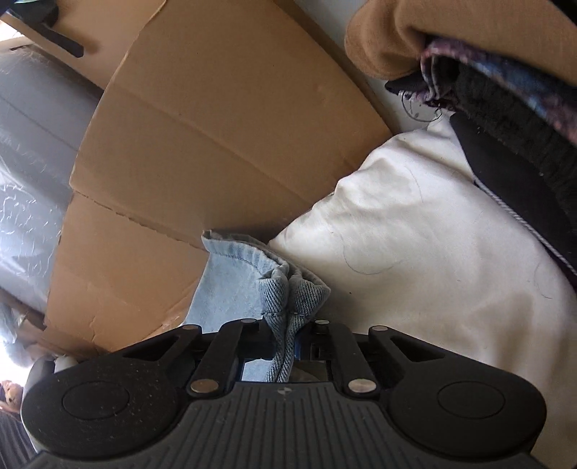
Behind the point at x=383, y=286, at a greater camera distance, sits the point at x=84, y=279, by 17 cm.
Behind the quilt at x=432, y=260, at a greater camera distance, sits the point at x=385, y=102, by 3 cm.
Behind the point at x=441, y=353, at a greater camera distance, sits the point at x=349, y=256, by 12 cm.
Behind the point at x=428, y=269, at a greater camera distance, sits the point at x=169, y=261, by 15 cm.
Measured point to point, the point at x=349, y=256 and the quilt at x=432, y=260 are 6 cm apart.
